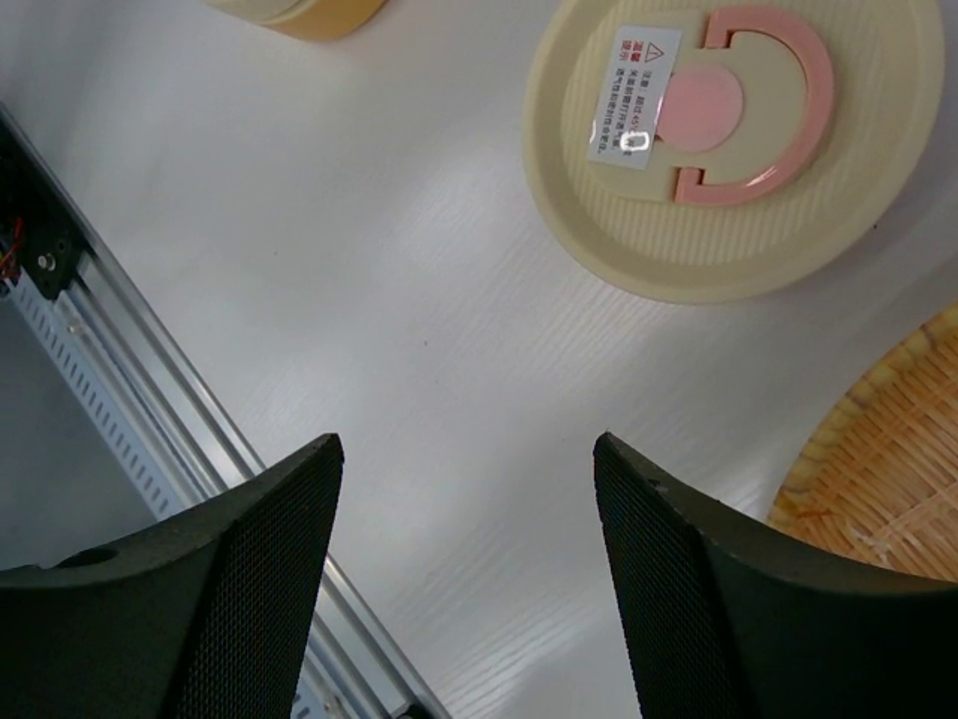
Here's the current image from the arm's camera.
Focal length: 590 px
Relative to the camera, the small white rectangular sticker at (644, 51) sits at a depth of 17.4cm.
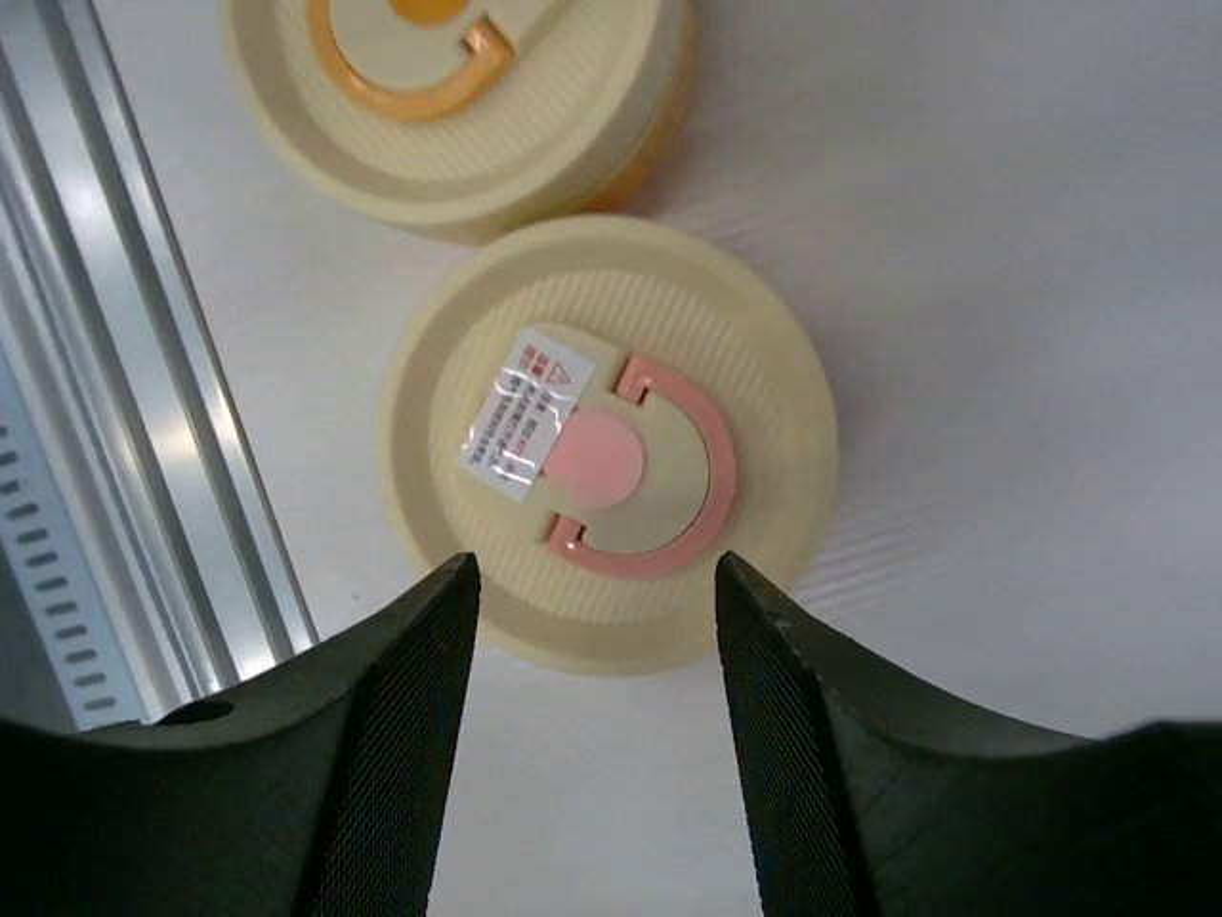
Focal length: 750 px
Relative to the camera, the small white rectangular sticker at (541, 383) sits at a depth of 18.1cm.
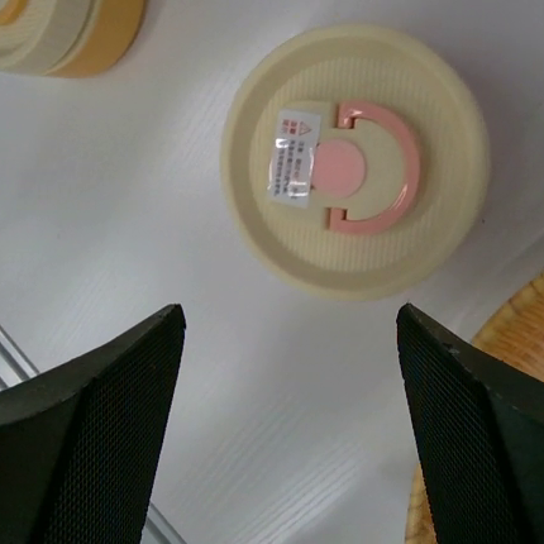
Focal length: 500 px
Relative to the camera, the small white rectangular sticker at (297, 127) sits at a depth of 20.8cm.
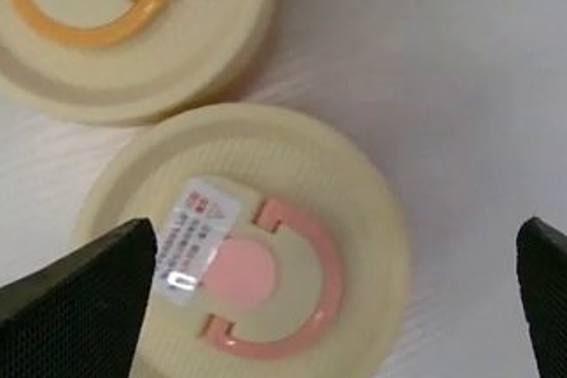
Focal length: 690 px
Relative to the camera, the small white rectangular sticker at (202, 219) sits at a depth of 22.8cm.
